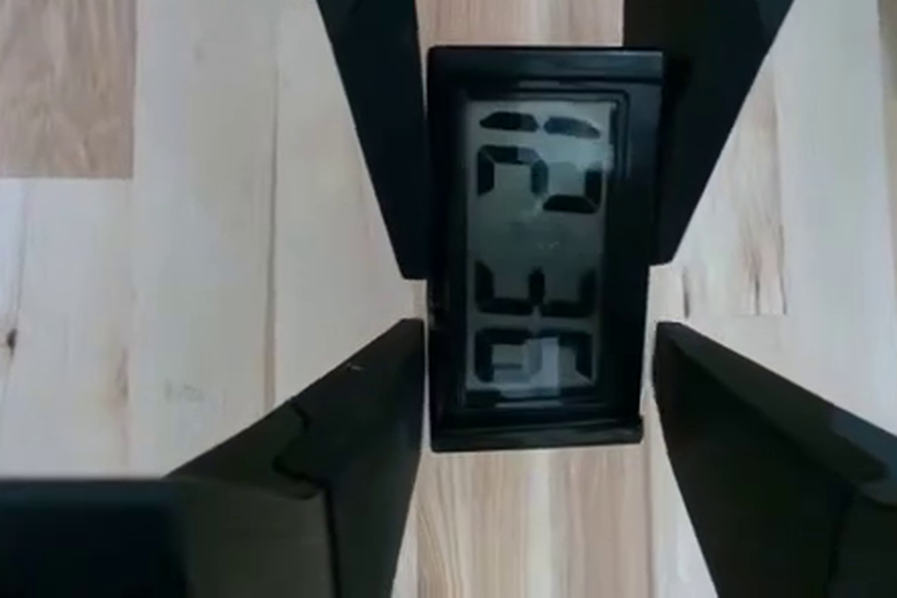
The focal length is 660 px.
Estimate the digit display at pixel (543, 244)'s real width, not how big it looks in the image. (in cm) approx. 3.2 cm
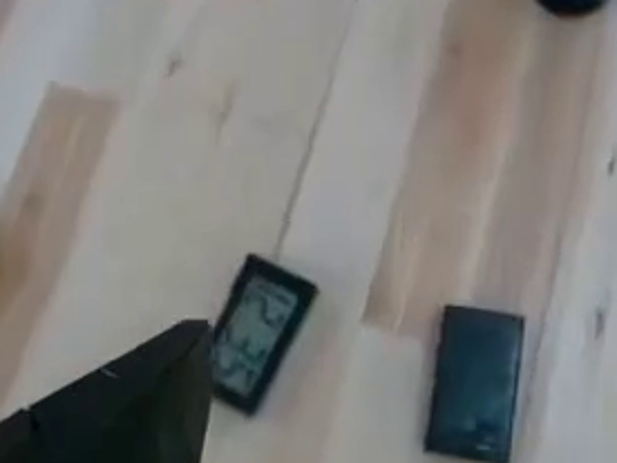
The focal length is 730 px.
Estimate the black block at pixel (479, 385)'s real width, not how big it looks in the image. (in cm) approx. 3.5 cm
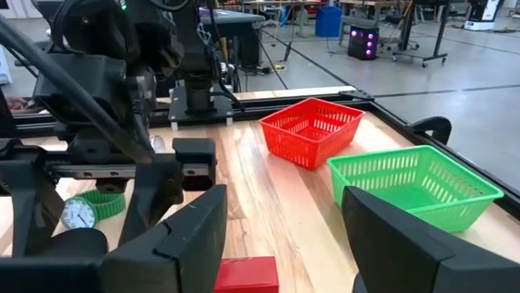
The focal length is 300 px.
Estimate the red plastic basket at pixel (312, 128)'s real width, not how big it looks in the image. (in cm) approx. 15.5 cm
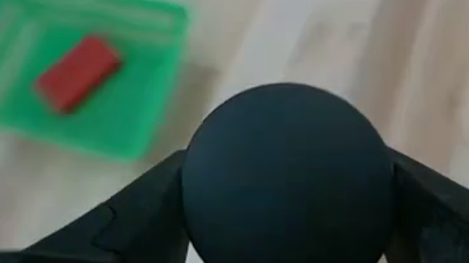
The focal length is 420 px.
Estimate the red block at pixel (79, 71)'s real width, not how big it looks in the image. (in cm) approx. 3.7 cm
